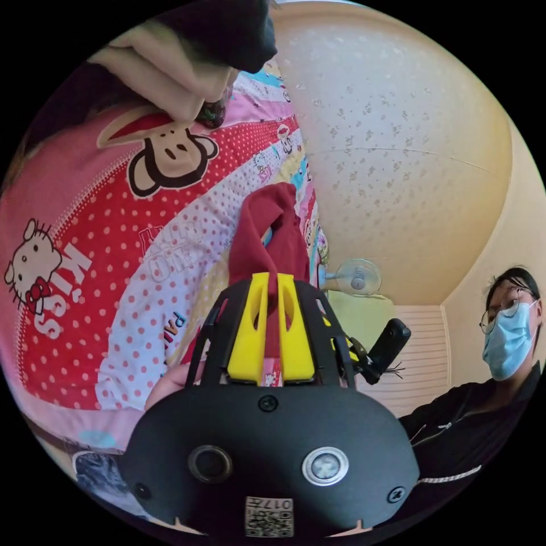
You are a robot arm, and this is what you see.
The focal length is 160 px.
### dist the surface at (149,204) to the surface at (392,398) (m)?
about 3.98 meters

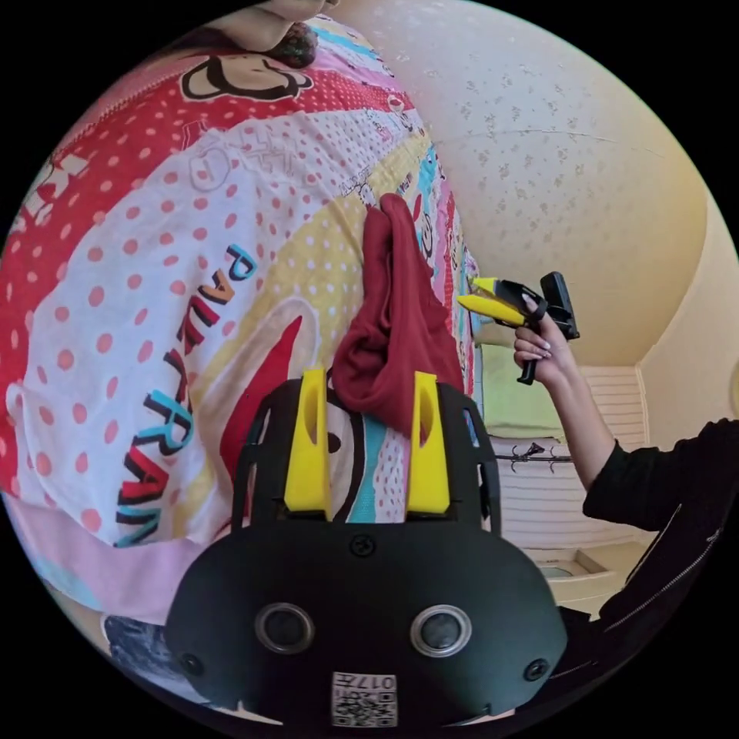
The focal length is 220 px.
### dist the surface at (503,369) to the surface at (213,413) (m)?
about 3.06 meters

